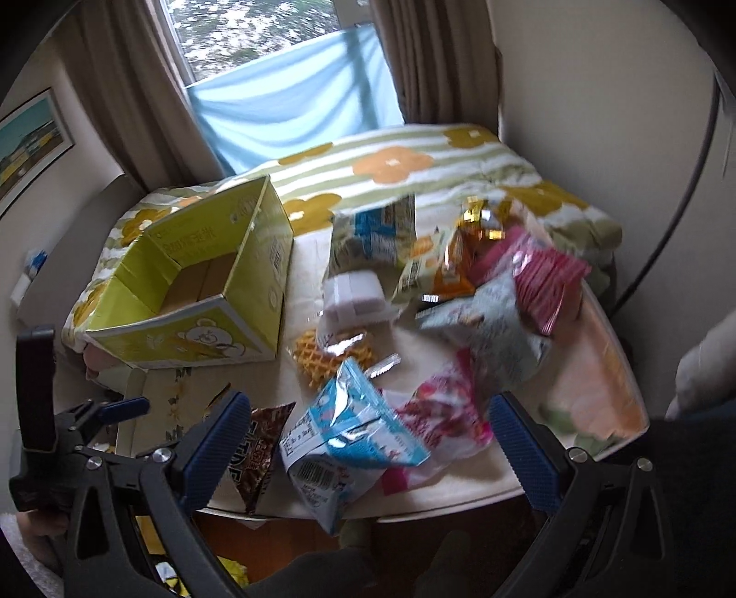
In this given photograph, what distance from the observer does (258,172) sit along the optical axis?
1101mm

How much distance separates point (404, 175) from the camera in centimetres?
86.1

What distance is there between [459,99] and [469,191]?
797 millimetres

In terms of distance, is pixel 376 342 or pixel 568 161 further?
pixel 568 161

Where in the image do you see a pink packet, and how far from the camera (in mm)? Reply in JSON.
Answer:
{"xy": [433, 423], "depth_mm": 224}

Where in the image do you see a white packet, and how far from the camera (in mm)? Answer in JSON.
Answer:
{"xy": [354, 295], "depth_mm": 297}

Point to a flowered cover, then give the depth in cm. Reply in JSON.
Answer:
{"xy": [396, 170], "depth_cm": 88.1}

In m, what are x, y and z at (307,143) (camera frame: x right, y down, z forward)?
(-0.343, -0.964, 1.361)

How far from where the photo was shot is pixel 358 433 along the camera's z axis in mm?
197

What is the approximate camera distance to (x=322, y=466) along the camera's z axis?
19.8cm

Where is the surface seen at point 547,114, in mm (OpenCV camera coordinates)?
(672, -755, 701)

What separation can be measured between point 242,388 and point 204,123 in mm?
1626

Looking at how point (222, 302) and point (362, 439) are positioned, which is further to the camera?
point (222, 302)

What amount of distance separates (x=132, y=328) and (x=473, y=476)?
0.38 m

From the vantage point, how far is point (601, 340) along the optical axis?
23.2cm

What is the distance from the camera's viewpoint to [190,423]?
0.30m

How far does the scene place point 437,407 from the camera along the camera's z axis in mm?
228

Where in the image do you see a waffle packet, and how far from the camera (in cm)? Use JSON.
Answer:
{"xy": [331, 354], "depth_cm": 28.6}

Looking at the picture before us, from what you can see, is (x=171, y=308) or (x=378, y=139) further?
(x=378, y=139)

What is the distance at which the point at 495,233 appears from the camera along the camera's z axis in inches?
12.85

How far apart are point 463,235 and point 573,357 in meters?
0.19

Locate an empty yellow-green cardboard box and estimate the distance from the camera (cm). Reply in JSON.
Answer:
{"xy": [193, 295], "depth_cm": 42.9}
